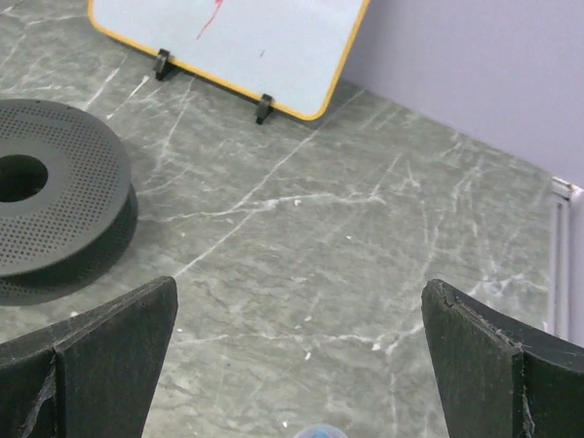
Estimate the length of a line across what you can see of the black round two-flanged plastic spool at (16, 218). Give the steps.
Actual span: about 20.5 cm
Opposite edges: (16, 99), (16, 304)
Apparent span = 304 - 99 = 205 px
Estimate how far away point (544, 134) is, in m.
0.627
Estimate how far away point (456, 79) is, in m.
0.612
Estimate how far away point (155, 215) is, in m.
0.472
